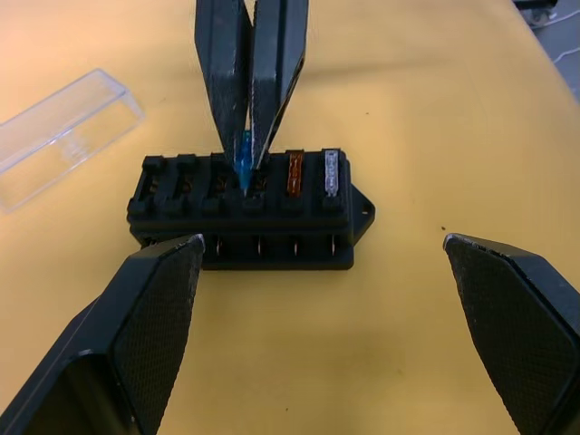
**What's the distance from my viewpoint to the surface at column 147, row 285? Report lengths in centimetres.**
6.7

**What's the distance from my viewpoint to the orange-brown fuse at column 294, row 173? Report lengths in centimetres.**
13.8

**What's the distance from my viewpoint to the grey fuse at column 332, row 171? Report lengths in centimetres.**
13.6

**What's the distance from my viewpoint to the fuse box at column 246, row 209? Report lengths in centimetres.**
13.3

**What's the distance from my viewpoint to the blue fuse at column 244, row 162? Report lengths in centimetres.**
12.4

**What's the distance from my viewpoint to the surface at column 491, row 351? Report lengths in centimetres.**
7.9

